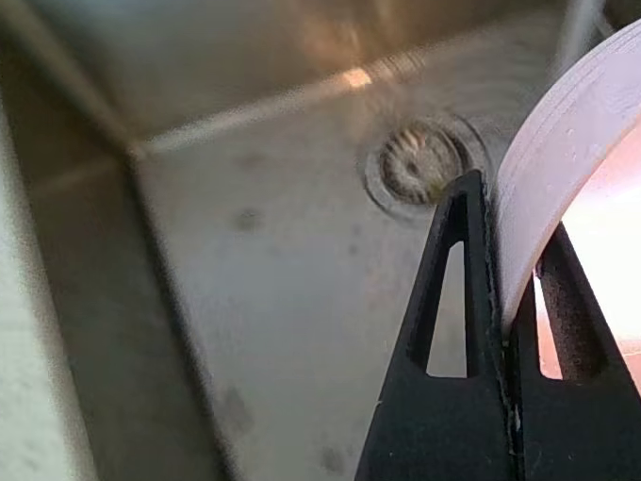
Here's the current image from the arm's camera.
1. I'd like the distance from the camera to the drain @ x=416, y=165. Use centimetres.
55.5
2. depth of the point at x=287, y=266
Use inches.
21.0
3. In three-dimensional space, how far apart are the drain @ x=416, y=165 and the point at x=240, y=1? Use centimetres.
20.8
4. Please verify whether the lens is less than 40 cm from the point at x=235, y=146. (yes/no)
No
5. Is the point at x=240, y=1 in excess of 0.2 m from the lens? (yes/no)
Yes
